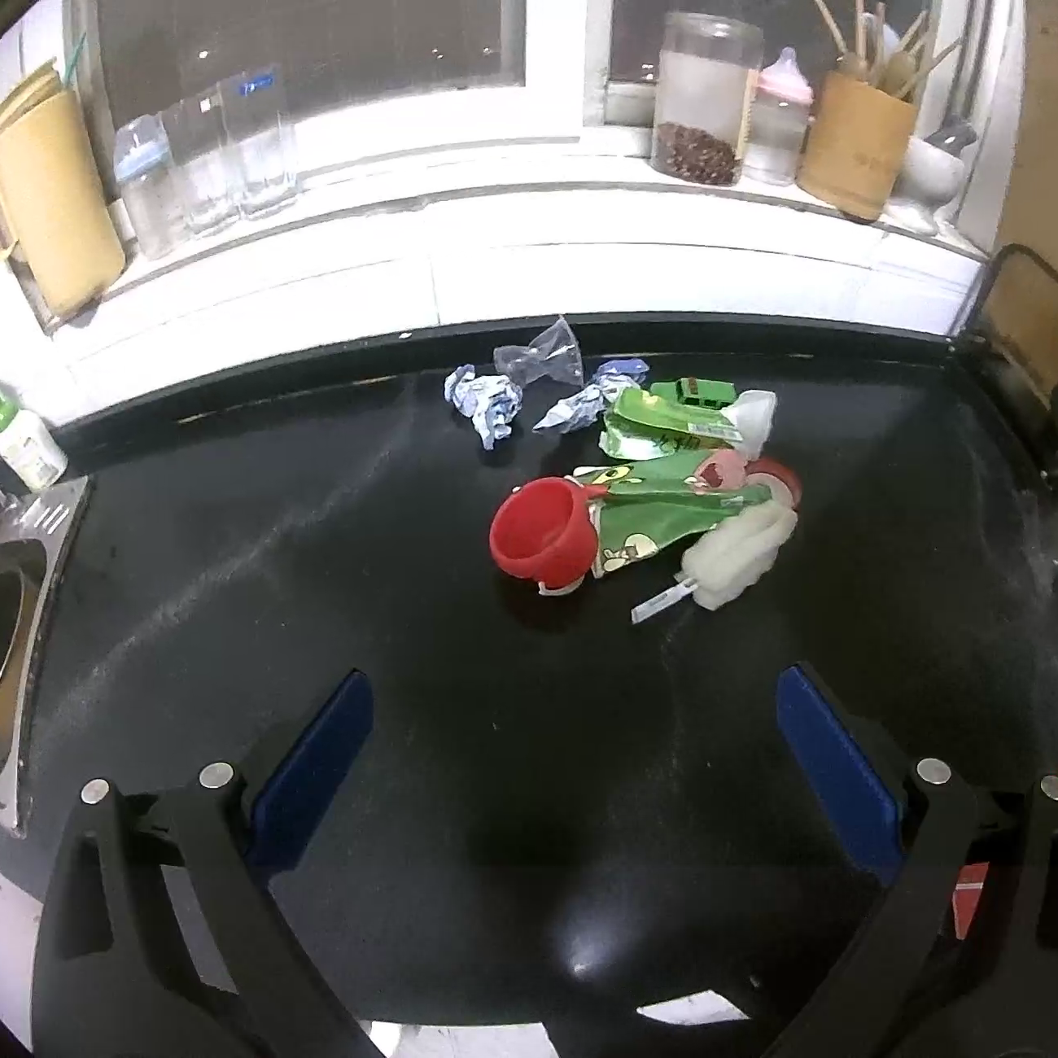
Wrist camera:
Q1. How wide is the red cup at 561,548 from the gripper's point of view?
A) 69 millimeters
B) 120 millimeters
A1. A

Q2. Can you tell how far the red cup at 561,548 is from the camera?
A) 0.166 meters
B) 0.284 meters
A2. B

